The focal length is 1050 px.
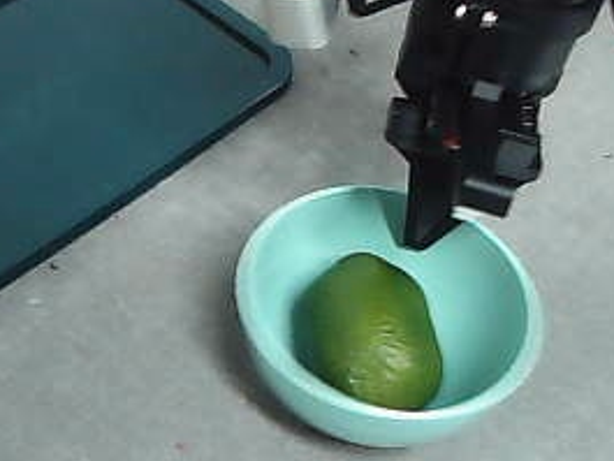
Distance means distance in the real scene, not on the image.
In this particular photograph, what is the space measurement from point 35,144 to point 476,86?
9.15 inches

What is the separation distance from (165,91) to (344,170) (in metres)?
0.105

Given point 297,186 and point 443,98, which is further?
point 297,186

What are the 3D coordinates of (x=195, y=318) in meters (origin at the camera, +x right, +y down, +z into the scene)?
(-0.050, 0.040, 0.474)

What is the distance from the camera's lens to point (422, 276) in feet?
1.535

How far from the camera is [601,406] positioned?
46.1 cm

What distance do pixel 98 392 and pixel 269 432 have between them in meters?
0.075

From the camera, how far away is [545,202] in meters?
0.536

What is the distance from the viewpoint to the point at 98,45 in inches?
22.71

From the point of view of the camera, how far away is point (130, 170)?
52.2 cm

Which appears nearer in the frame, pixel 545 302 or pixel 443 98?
pixel 443 98

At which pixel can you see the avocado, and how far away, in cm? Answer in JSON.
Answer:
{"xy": [374, 330], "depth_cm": 42.2}

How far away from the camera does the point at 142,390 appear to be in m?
0.447

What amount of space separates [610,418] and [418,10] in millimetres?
196

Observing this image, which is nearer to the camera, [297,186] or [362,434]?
[362,434]

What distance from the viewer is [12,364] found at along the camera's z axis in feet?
1.474

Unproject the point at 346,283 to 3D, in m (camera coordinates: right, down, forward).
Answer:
(0.016, 0.022, 0.439)

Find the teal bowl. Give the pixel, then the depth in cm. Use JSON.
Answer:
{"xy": [288, 374], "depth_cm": 40.6}

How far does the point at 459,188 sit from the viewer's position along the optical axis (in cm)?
43.5
